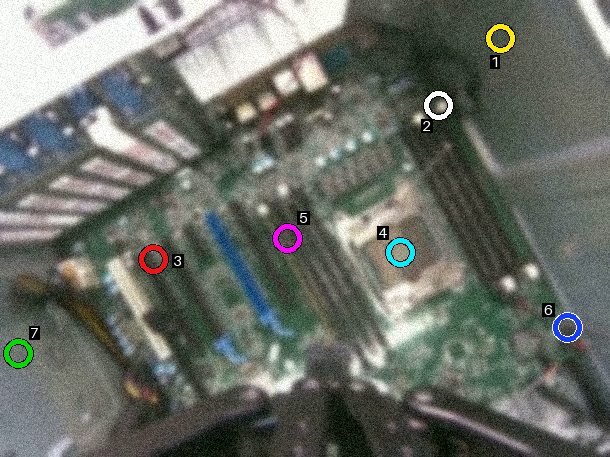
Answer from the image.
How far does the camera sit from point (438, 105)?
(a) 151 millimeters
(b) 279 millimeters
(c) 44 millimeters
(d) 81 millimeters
b
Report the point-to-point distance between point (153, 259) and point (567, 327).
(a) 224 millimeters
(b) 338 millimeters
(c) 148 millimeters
b
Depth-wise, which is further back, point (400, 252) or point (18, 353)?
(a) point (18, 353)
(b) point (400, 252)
b
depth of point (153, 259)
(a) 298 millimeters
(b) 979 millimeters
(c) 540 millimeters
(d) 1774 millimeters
a
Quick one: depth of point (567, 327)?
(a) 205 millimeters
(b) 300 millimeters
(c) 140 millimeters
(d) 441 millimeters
b
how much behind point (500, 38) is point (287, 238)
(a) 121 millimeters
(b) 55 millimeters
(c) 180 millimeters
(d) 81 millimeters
d
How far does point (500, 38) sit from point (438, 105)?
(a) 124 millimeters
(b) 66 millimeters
b
